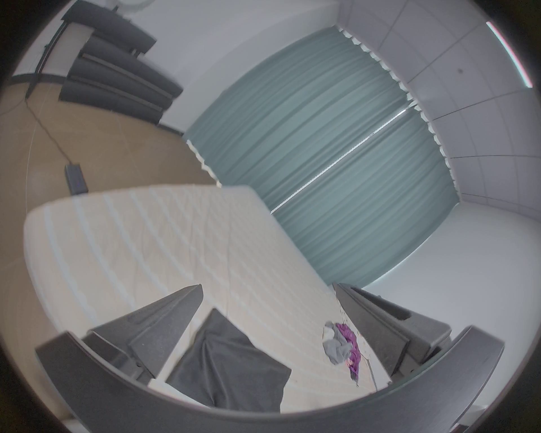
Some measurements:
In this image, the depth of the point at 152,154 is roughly 1032 millimeters.
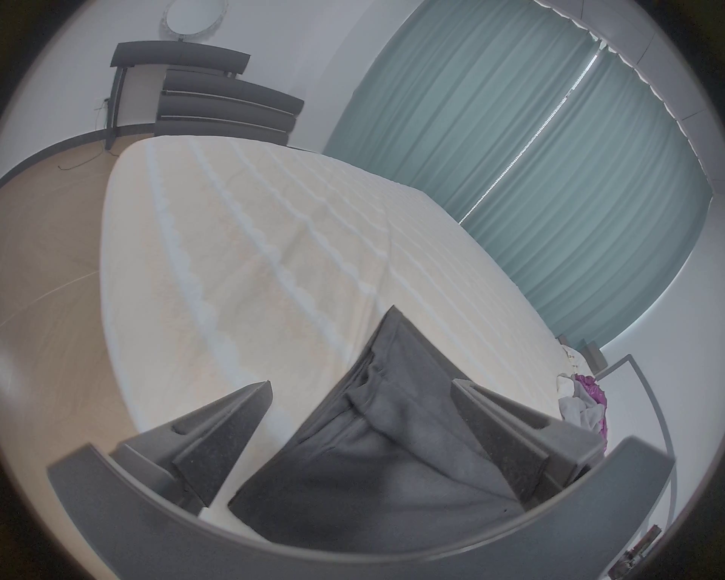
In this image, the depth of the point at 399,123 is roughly 1413 millimeters.
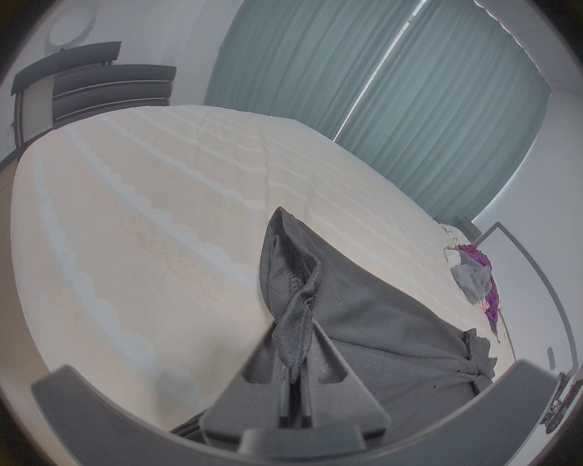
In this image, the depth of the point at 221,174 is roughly 198 millimeters.
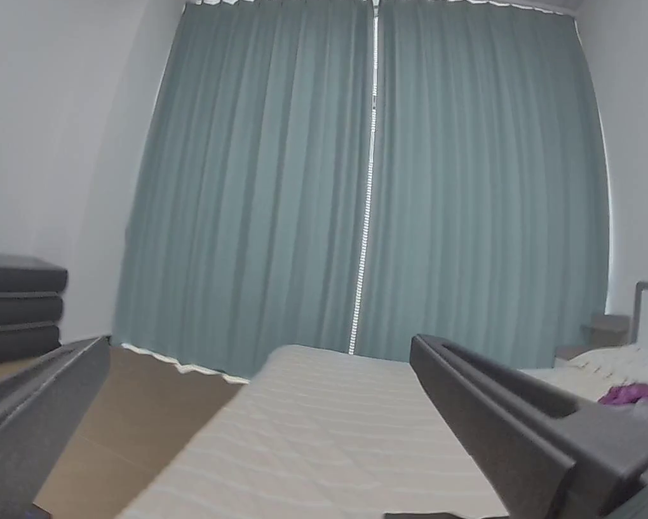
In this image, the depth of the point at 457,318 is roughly 1970 millimeters.
